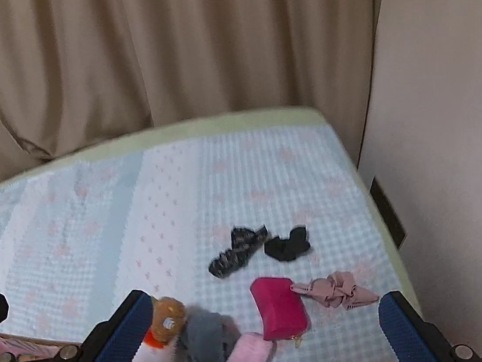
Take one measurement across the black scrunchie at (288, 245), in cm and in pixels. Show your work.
Physical span ≈ 7.9 cm
Edge pixels: (268, 256), (308, 237)
Span in pixels = √((308 - 268)² + (256 - 237)²) = 44 px
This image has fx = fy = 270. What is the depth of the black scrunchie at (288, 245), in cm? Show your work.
Depth = focal length · physical span / span in pixels = 270 · 7.9 / 44 = 48.5 cm
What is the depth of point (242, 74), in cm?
80.7
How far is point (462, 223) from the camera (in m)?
0.443
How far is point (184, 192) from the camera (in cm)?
61.3
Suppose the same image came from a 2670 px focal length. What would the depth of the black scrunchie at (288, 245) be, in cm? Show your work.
Depth = focal length · physical span / span in pixels = 2670 · 7.9 / 44 = 479.4 cm
